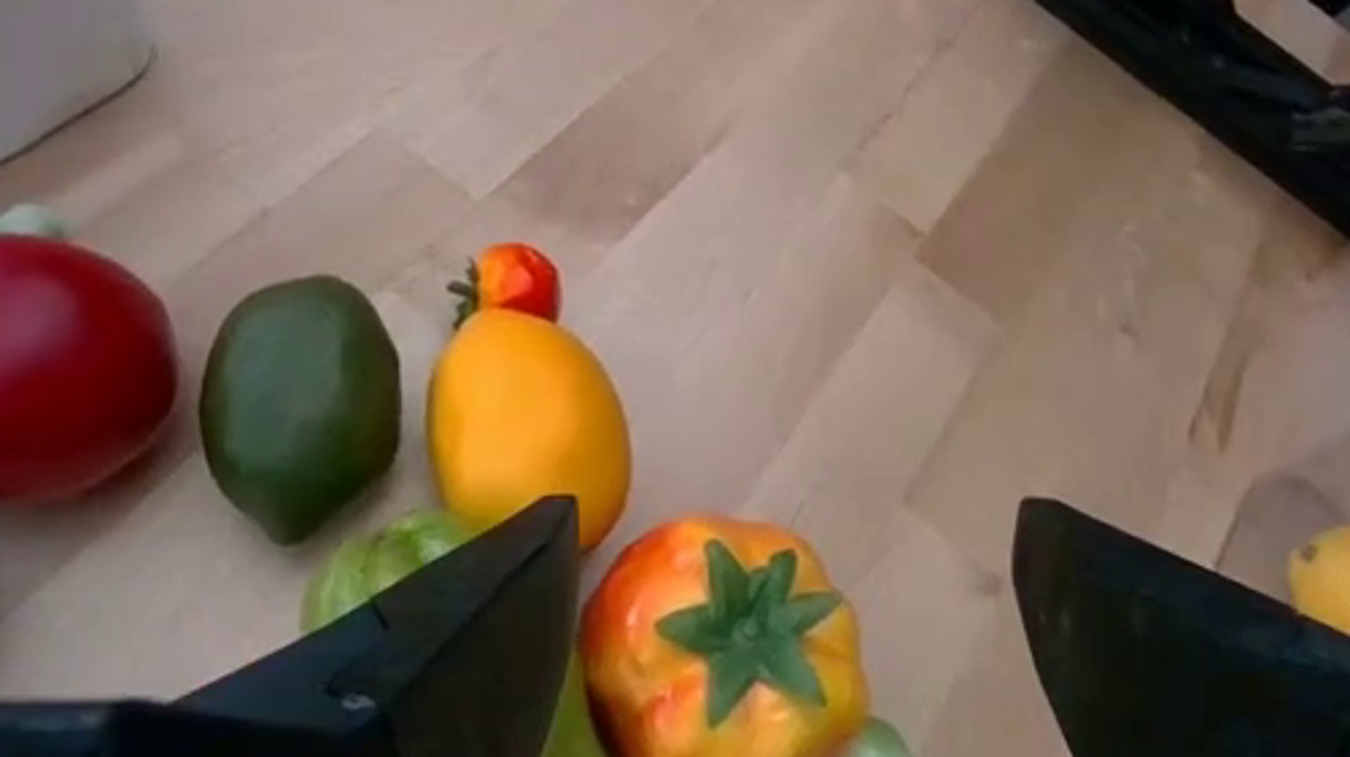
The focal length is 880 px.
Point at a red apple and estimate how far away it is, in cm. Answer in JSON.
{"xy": [1, 362], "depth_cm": 20.1}
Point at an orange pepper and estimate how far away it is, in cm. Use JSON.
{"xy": [723, 666], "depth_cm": 21.5}
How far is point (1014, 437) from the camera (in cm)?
35.1
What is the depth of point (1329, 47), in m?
0.553
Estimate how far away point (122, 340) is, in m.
0.220
